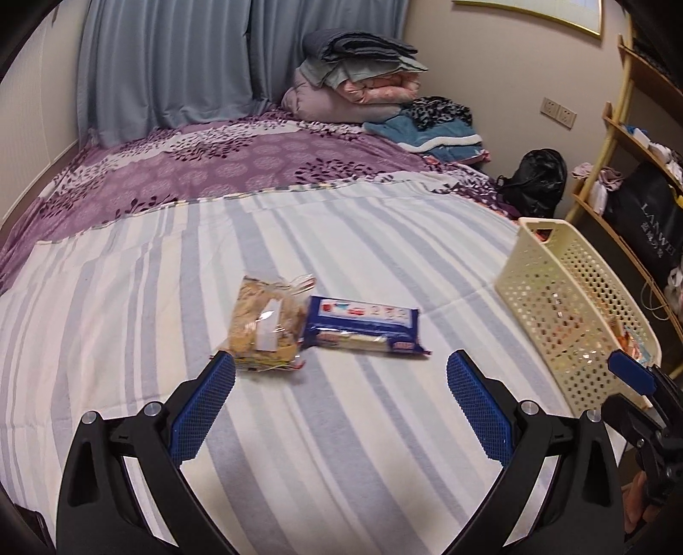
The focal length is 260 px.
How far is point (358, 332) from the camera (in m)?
0.226
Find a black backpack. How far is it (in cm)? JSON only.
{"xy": [536, 182], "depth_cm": 71.7}
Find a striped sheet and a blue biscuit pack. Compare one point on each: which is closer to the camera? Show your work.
Striped sheet: at (342, 448), depth ≈ 17.0 cm
Blue biscuit pack: at (363, 327), depth ≈ 22.9 cm
Depths: 17.0 < 22.9
Closer: striped sheet
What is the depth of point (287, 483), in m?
0.146
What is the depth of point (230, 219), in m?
0.384
